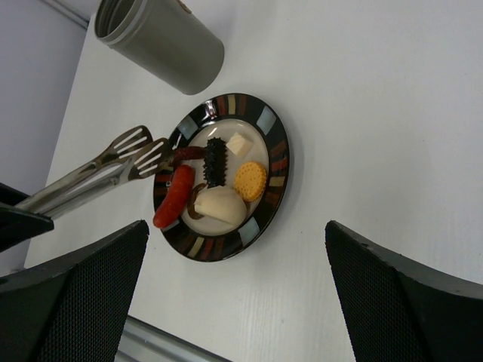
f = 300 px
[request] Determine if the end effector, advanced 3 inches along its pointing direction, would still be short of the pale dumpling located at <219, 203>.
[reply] Yes.
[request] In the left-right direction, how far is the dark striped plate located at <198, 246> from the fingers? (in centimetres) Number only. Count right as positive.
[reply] -5.0
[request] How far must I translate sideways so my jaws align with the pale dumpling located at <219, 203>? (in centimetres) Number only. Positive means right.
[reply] -2.0
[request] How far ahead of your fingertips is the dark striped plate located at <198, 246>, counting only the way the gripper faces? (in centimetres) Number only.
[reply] 9.9
